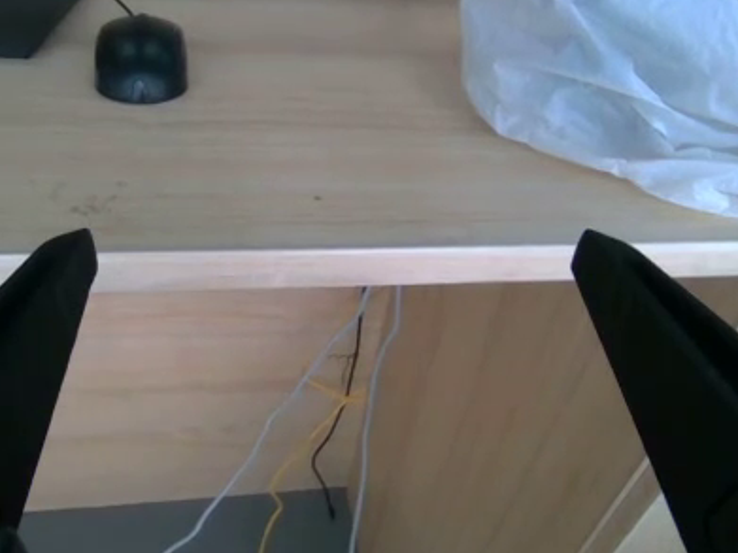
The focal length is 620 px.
Measured across, the mouse comes to 4.8 centimetres.
Of the white bag and the mouse, the shallower in depth is the white bag.
